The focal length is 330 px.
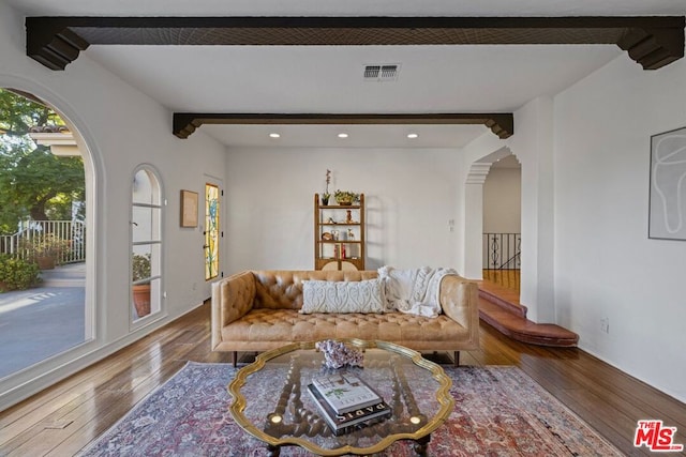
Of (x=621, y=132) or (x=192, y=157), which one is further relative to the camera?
(x=192, y=157)

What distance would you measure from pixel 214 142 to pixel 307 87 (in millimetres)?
2993

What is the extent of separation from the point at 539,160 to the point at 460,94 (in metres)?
1.23

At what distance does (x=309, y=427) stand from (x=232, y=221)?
18.0 feet

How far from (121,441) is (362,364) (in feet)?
4.96

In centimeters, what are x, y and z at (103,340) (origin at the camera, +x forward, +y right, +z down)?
(318, -232, 109)

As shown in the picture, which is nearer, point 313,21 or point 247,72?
point 313,21

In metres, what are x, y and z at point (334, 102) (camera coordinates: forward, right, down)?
(4.07, -0.10, -1.57)

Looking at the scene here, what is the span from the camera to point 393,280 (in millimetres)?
3523

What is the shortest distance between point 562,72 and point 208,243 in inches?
216

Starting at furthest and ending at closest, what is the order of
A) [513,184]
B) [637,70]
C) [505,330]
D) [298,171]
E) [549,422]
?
[513,184], [298,171], [505,330], [637,70], [549,422]

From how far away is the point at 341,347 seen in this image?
2.15 m

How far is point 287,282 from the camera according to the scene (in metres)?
3.55

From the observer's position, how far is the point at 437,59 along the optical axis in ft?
9.87

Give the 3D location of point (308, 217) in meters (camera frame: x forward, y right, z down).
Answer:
(6.47, -0.69, -0.21)

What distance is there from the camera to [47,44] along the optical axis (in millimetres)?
2434

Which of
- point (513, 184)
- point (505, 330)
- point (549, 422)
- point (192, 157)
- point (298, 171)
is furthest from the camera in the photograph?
point (513, 184)

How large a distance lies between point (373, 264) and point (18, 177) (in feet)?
16.8

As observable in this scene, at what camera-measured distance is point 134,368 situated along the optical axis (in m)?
2.95

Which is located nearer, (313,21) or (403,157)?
(313,21)

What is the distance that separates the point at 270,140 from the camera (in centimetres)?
596

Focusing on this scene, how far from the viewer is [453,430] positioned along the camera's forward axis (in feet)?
6.79

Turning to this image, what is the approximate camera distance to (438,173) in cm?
646
